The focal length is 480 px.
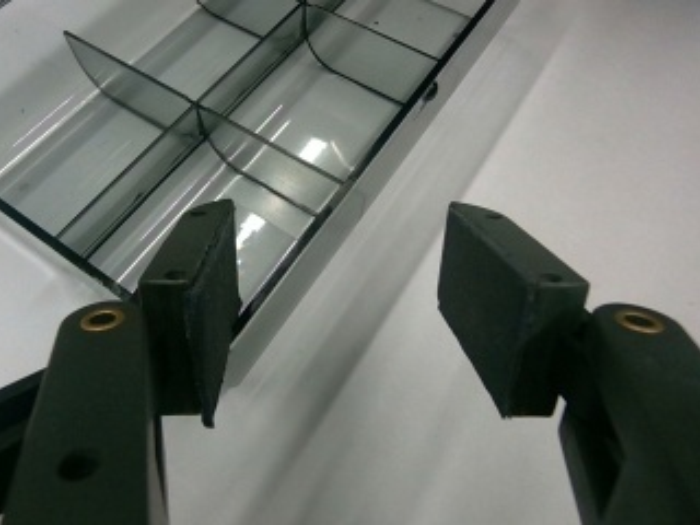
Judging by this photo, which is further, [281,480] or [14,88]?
[14,88]

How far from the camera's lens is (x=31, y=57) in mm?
183

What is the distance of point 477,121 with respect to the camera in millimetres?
183

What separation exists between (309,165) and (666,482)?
133mm

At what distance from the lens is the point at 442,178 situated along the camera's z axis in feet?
0.556

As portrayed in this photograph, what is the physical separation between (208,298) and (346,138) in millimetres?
116

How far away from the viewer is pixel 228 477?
4.78 inches

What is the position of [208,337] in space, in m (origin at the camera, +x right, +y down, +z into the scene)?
(-0.021, 0.011, 0.070)

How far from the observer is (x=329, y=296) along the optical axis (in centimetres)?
14.6

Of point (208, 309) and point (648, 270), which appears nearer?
point (208, 309)

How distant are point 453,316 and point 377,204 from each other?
0.074 meters

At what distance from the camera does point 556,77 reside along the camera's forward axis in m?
0.196

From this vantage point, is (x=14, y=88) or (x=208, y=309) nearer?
(x=208, y=309)

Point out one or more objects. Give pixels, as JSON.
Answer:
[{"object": "clear plastic box", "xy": [281, 154]}]

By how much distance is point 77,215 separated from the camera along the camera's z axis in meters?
0.151

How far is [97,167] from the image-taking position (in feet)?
0.527

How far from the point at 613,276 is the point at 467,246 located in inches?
3.54

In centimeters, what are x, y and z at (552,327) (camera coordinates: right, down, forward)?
(3.0, 1.0, 7.4)
